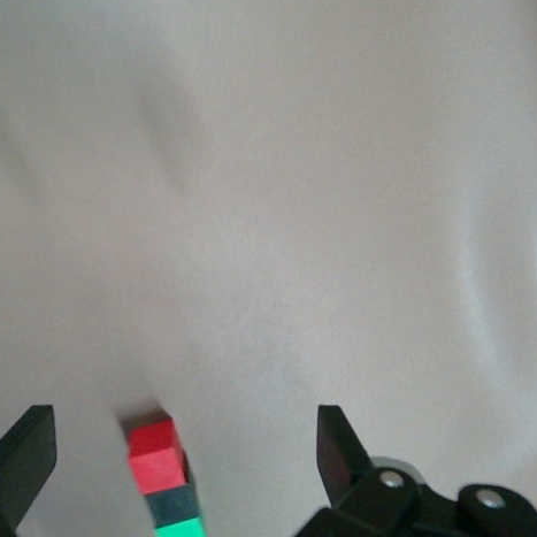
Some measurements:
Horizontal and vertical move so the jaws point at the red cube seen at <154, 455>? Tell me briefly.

Go 3.2 cm to the left and 8.3 cm down.

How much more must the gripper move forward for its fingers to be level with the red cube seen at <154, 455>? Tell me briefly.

Approximately 14.0 cm.

